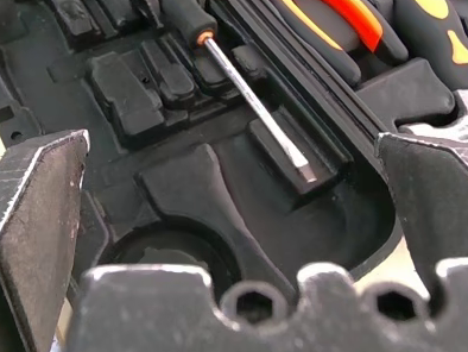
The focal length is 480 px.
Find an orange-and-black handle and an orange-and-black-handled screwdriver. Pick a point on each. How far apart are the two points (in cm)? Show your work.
Orange-and-black handle: at (428, 22), depth: about 26.0 cm
Orange-and-black-handled screwdriver: at (190, 20), depth: about 24.8 cm
Difference across the image: about 13.0 cm
Depth difference = 26.0 - 24.8 = 1.2 cm
Distance = sqrt(difference across the image^2 + depth difference^2) = sqrt(13.0^2 + 1.2^2) = 13.1 cm
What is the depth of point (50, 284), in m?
0.073
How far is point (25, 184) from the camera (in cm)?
6.7
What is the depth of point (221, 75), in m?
0.238
